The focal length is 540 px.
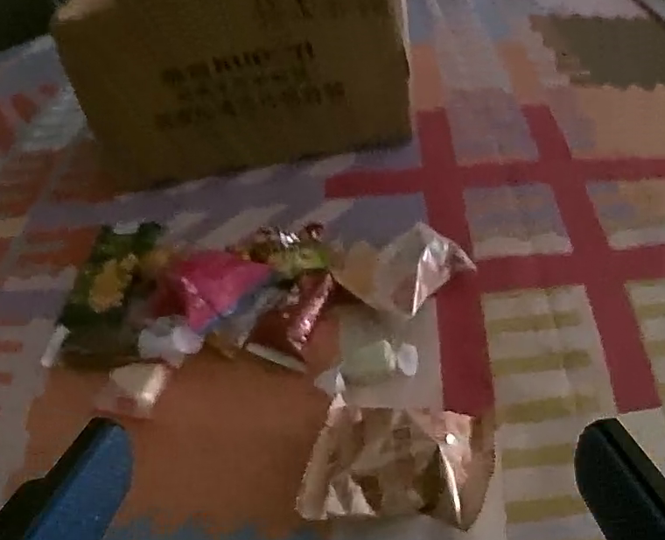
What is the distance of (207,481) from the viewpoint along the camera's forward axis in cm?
24.4

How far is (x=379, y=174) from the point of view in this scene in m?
0.374

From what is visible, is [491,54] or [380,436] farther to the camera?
[491,54]

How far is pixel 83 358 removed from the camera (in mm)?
304

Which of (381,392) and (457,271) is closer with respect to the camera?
(381,392)

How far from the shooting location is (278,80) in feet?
1.121

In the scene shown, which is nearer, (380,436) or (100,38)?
(380,436)

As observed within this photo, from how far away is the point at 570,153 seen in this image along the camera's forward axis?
36.0 cm

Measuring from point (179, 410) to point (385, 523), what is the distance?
0.123 metres

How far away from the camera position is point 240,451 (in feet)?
0.830

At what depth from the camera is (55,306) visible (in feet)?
1.113

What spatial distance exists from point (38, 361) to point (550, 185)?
1.175 ft

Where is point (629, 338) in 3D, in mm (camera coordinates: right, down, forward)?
(158, 37, 256)

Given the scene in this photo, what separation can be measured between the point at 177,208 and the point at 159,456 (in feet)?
0.631

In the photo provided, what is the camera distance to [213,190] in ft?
1.281

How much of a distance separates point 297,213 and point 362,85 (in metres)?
0.098

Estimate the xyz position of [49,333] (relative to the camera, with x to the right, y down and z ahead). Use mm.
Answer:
(-189, 42, 323)

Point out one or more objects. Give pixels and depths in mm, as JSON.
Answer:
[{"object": "patchwork cloth", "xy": [566, 202], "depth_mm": 329}, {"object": "shiny gold bag", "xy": [400, 469], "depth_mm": 200}]
